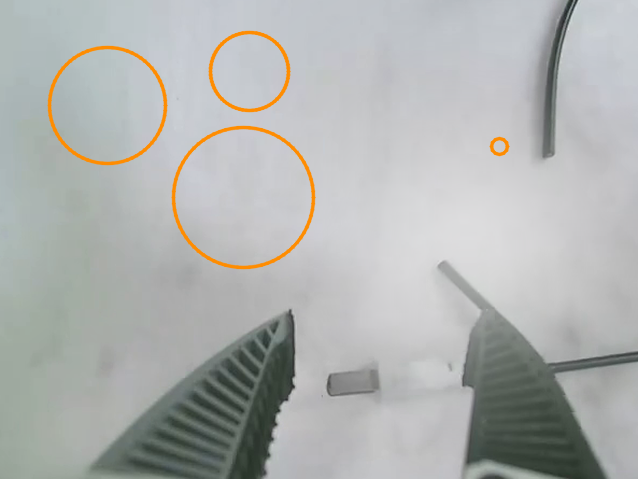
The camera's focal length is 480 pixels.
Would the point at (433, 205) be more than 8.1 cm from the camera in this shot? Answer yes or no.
yes
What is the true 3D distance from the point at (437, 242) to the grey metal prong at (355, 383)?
about 5.5 cm
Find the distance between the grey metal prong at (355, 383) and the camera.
about 16.3 cm
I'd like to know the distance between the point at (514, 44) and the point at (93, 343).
about 18.4 cm
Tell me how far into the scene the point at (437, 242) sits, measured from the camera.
about 16.7 cm
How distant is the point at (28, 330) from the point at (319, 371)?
about 10.6 cm
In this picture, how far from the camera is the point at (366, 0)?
about 18.1 cm
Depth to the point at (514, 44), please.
about 17.3 cm
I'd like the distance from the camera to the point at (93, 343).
about 17.4 cm
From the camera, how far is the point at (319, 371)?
about 16.5 cm
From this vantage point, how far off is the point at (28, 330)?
about 17.7 cm
